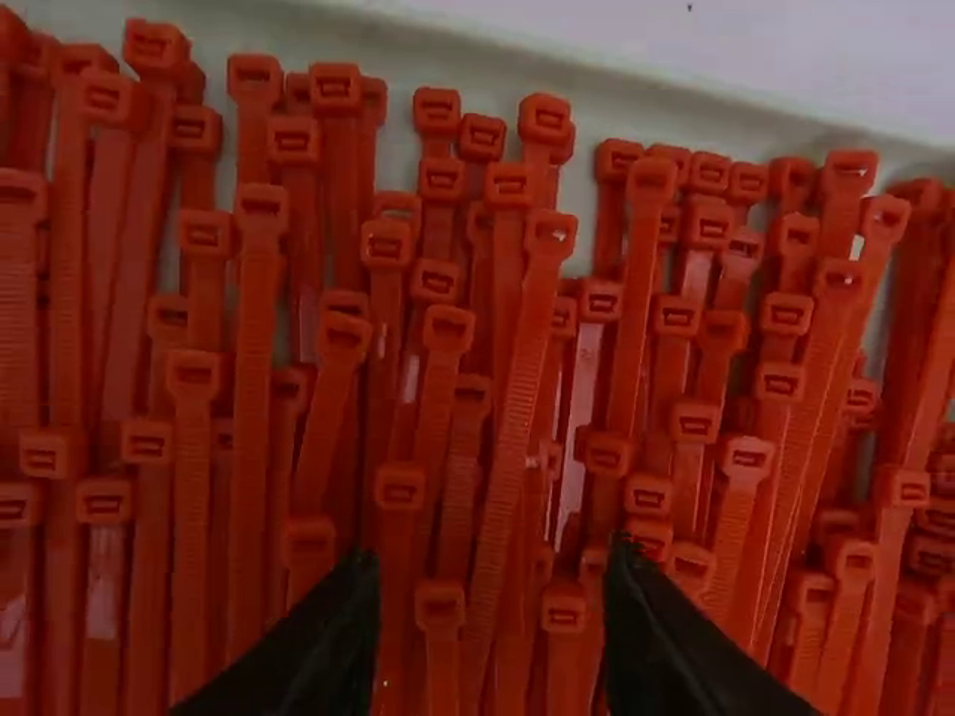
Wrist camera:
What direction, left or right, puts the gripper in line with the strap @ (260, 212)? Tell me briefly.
The strap @ (260, 212) is positioned to the gripper's left.
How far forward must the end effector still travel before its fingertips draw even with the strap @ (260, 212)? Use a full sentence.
The axial distance from the jaws to the strap @ (260, 212) is 3.5 cm.
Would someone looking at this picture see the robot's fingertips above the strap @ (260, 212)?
No.
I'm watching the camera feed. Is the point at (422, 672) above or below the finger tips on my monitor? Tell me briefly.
The point at (422, 672) appears below the finger tips in the camera image.
